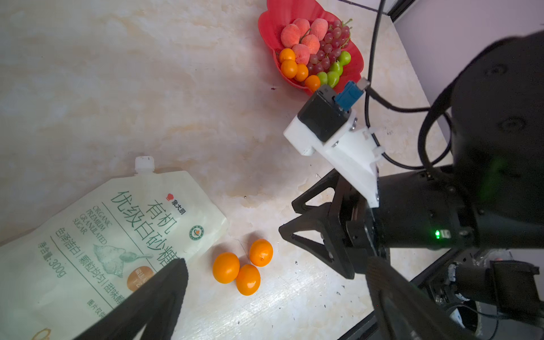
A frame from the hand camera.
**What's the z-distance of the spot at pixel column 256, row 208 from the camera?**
approximately 29.6 cm

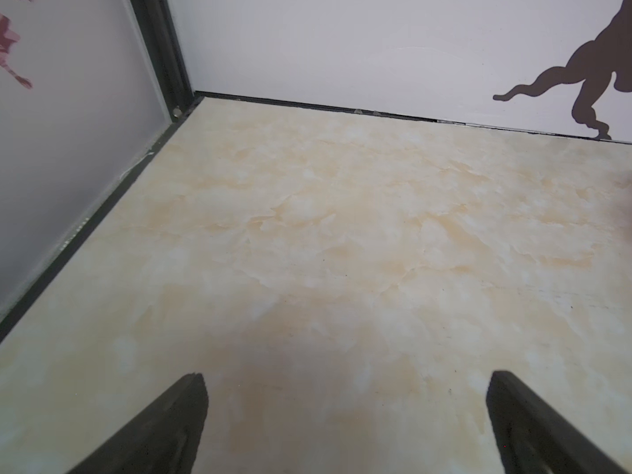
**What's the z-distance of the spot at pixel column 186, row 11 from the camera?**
approximately 39.1 cm

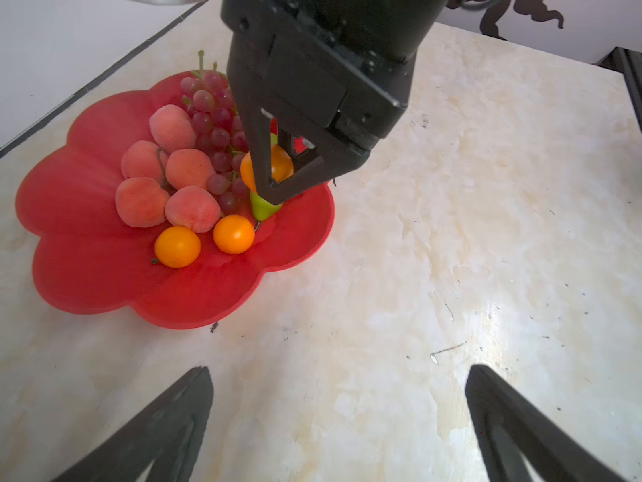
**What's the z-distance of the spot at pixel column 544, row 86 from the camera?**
approximately 38.4 cm

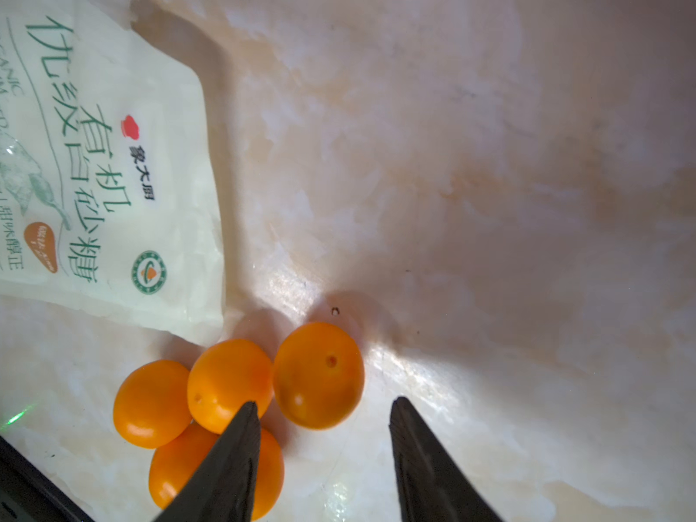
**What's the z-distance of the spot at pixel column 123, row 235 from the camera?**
approximately 12.1 cm

